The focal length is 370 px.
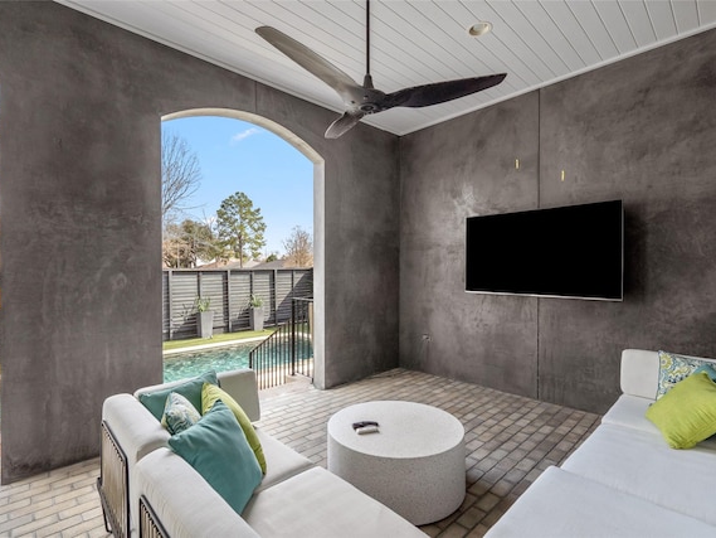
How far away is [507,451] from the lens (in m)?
2.96

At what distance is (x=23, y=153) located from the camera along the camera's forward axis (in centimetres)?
254

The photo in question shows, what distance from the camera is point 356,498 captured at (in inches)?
62.8

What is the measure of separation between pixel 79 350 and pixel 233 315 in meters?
5.89

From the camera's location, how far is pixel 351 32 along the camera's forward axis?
3035mm

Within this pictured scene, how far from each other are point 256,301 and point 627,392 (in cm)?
745

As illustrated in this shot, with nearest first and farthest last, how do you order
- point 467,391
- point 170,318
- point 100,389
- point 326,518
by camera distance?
point 326,518
point 100,389
point 467,391
point 170,318

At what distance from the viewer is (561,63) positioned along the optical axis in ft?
11.8

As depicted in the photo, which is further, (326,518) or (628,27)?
(628,27)

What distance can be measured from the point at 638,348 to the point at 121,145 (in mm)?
4820

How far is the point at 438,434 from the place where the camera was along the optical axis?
2.34 m

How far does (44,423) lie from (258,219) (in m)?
10.1

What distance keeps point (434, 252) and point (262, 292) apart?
5.44 metres

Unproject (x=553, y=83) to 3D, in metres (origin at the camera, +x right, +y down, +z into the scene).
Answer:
(2.04, -1.94, 3.92)

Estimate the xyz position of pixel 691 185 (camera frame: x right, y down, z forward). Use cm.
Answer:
(280, -70, 316)

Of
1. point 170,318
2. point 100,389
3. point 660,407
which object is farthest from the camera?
point 170,318

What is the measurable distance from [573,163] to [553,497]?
129 inches

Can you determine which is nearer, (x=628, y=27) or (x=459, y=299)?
(x=628, y=27)

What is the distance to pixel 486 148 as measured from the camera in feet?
14.6

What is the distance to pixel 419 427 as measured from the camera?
8.01ft

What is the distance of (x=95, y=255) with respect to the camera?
2.85 m

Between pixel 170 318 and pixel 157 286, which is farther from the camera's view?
pixel 170 318

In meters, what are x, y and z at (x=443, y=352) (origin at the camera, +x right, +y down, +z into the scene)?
(1.12, 1.10, 4.91)
